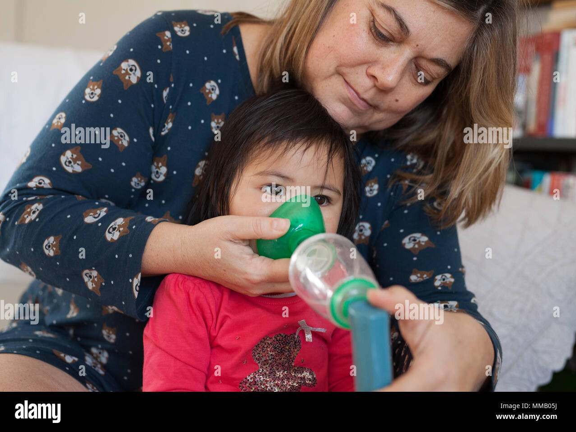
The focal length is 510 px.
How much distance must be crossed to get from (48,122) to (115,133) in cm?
16

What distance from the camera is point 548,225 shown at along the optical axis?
1668mm

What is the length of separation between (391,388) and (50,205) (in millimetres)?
658

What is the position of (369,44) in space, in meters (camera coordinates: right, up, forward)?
(0.15, 0.32, 0.95)

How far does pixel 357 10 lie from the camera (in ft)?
3.17

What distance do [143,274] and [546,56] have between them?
2124 millimetres

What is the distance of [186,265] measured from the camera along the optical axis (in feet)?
2.78

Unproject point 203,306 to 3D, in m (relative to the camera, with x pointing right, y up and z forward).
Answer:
(-0.15, -0.16, 0.89)

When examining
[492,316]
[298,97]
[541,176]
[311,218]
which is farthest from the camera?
[541,176]

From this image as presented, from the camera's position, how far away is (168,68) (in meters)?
1.04

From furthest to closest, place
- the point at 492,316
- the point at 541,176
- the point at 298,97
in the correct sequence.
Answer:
the point at 541,176 > the point at 492,316 > the point at 298,97

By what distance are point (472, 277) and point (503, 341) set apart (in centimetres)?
21

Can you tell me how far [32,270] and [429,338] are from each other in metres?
0.70

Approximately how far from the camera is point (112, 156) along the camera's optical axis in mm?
968

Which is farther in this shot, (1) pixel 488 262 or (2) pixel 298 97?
(1) pixel 488 262

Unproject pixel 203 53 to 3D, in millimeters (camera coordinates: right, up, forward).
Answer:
(-179, 347, 1079)

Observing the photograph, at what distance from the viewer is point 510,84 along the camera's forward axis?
110 cm

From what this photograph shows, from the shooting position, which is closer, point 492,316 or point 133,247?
point 133,247

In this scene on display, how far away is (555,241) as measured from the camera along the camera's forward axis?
1632 millimetres

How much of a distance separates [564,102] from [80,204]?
2131 mm

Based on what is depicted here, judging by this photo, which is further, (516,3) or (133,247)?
(516,3)

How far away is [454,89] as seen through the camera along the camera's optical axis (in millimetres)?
1180

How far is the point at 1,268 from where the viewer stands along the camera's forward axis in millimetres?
1485
